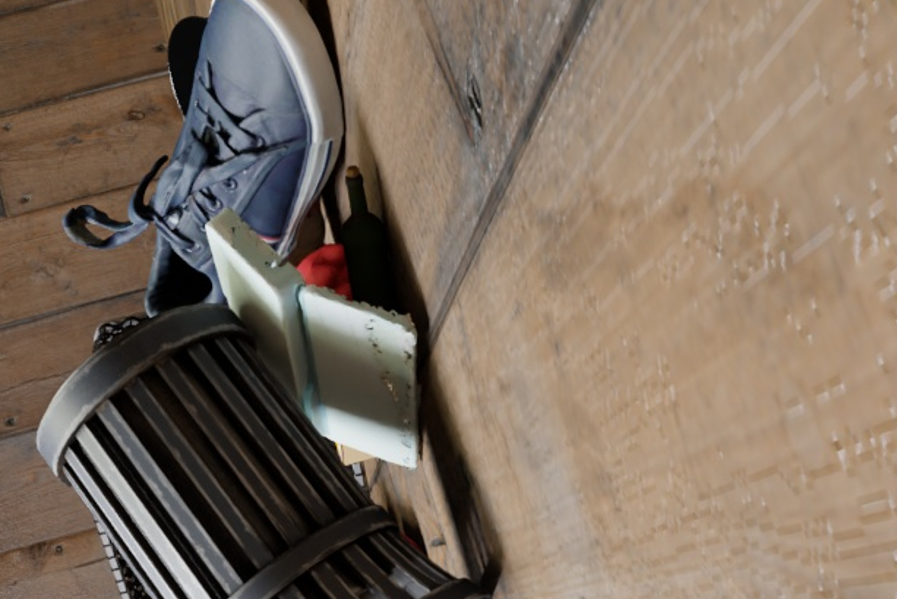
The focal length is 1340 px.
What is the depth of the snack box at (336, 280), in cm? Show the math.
Endpoints: (317, 247), (370, 462)
Physical span ≈ 15.7 cm
Span in the image = √((370 − 317)² + (462 − 247)²) = 221 px
Distance = focal length × physical span / span in the image = 1340 × 15.7 / 221 = 95.2 cm
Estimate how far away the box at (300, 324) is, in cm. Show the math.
Endpoints: (222, 211), (418, 463)
Physical span ≈ 18.8 cm
Span in the image = √((418 − 222)² + (463 − 211)²) = 319 px
Distance = focal length × physical span / span in the image = 1340 × 18.8 / 319 = 79.0 cm
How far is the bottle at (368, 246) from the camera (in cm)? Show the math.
Endpoints: (349, 165), (381, 308)
Physical span ≈ 8.2 cm
Span in the image = √((381 − 349)² + (308 − 165)²) = 147 px
Distance = focal length × physical span / span in the image = 1340 × 8.2 / 147 = 74.7 cm
